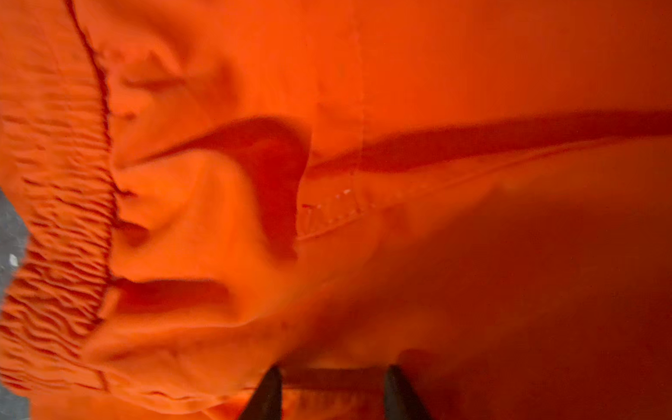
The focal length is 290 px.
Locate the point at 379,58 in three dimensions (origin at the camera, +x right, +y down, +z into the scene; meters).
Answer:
(0.012, -0.041, 0.086)

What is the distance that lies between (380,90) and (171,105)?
0.224 feet

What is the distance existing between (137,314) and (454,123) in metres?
0.127

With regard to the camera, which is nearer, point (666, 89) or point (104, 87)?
point (666, 89)

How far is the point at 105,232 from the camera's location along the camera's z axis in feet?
0.358

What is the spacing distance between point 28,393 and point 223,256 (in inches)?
4.61

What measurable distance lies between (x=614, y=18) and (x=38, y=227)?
0.196 m

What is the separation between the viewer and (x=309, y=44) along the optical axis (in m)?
0.088

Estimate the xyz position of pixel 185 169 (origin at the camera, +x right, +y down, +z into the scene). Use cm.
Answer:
(-5.1, -1.3, 9.7)

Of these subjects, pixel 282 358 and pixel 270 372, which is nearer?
pixel 270 372

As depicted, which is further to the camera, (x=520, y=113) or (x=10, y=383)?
(x=10, y=383)

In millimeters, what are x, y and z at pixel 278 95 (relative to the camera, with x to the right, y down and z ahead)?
(-19, -34, 93)

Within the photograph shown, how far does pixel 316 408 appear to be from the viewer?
0.331 ft

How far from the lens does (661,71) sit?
78 millimetres

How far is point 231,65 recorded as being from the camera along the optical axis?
94mm

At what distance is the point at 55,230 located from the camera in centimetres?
10.8

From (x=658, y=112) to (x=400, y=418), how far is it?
4.03 inches

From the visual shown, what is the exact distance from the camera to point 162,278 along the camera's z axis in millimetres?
109

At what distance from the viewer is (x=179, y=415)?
0.122 metres

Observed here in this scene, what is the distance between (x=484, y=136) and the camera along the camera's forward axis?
3.40 inches

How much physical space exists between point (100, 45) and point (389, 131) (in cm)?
10.1
